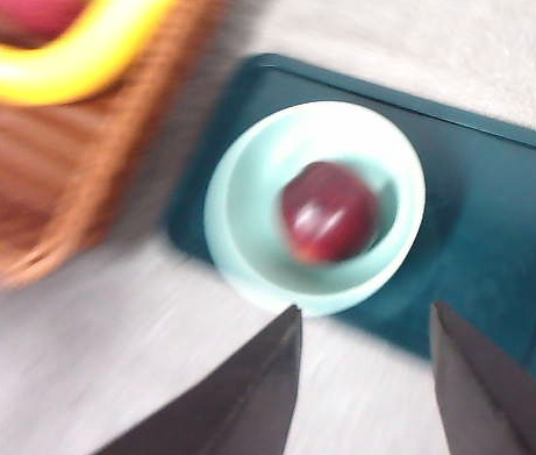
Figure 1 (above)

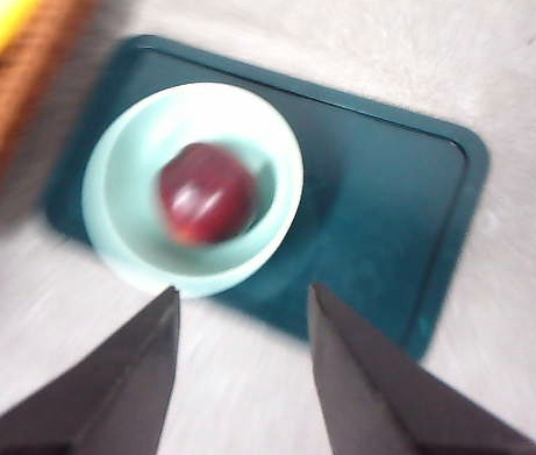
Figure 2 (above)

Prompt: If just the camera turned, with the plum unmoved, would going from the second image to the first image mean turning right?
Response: no

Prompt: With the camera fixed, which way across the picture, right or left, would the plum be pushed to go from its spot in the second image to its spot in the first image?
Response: right

